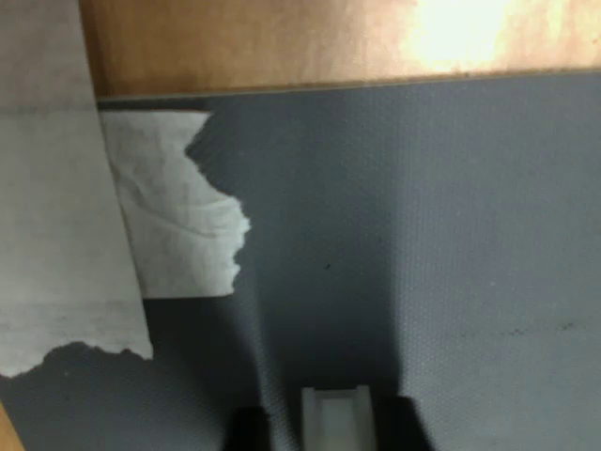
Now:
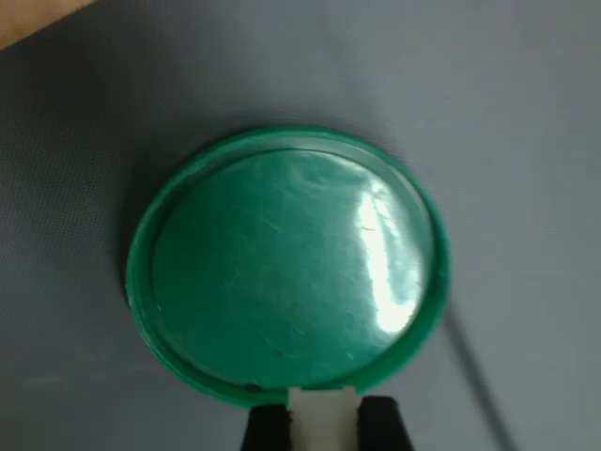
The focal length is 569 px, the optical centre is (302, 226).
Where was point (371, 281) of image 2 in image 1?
out of view
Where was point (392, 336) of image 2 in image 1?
out of view
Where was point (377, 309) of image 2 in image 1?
out of view
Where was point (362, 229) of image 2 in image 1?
out of view
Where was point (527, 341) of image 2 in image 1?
out of view
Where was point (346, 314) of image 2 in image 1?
out of view
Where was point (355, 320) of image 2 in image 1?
out of view
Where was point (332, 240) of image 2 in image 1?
out of view
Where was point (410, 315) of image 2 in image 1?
out of view
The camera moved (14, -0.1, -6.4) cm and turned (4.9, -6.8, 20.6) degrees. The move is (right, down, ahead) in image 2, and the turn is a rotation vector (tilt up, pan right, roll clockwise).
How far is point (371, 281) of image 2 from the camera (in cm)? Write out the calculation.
Match in image 1: out of view, so can't triangulate
Estimated depth ≈ 16.3 cm
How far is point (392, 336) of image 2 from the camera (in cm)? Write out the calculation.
Match in image 1: out of view, so can't triangulate
Estimated depth ≈ 17.2 cm
